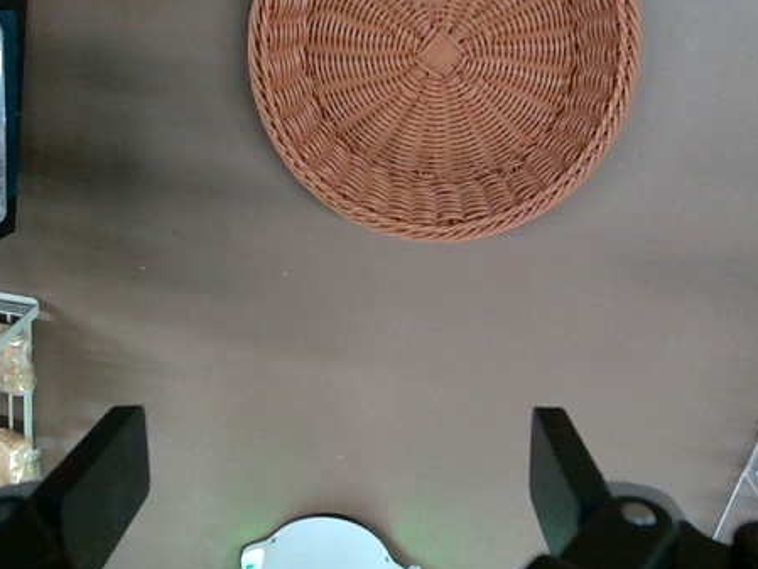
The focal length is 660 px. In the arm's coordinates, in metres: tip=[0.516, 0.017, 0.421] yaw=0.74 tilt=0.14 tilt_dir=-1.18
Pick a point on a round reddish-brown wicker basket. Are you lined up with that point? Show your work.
Round reddish-brown wicker basket: pixel (446, 41)
Spot straight below the gripper: (399, 126)
Offset right in the picture ≈ 0.039 m
Offset up in the picture ≈ 0.069 m
Picture right, in the arm's axes = (cos(yaw), sin(yaw)) = (cos(0.74), sin(0.74)) = (0.738, 0.674)
Picture up, in the arm's axes = (-sin(yaw), cos(yaw)) = (-0.674, 0.738)
Move = offset right × picture right + offset up × picture up = 0.039 × (0.738, 0.674) + 0.069 × (-0.674, 0.738) = (-0.018, 0.077) m
New position = tip + move = (0.516, 0.017) + (-0.018, 0.077) = (0.498, 0.094) m
Distance to move = √((-0.018)² + 0.077²) = 0.079 m
Lined up (within 0.02 m)? 0.079 ≥ 0.02, so no
